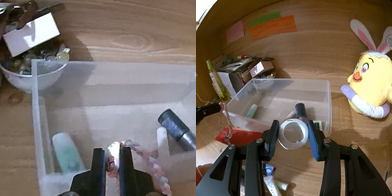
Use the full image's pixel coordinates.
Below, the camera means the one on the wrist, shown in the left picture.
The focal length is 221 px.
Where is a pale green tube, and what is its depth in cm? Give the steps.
Pixel: (67, 154)
Edges: (55, 159), (77, 148)
Span in pixels = √((77 − 55)² + (159 − 148)²) = 25 px
Actual span ≈ 2.7 cm
Distance = focal length × actual span ÷ span in pixels = 221 × 2.7 ÷ 25 = 23.9 cm
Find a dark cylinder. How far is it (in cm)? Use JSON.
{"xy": [179, 128], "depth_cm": 28.9}
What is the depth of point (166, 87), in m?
0.350
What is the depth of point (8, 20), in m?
0.271
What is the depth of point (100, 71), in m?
0.290
